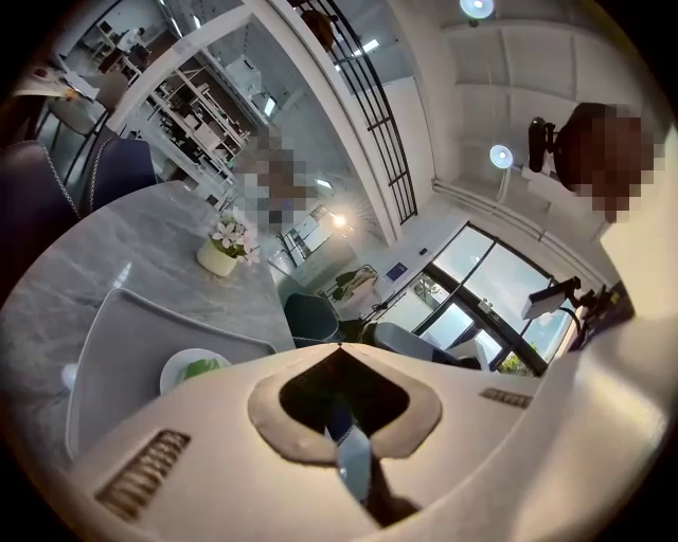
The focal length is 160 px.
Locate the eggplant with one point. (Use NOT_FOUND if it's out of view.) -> NOT_FOUND
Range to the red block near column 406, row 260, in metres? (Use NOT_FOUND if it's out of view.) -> NOT_FOUND
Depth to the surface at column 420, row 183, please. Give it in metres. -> 3.86 meters
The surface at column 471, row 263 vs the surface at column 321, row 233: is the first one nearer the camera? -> yep
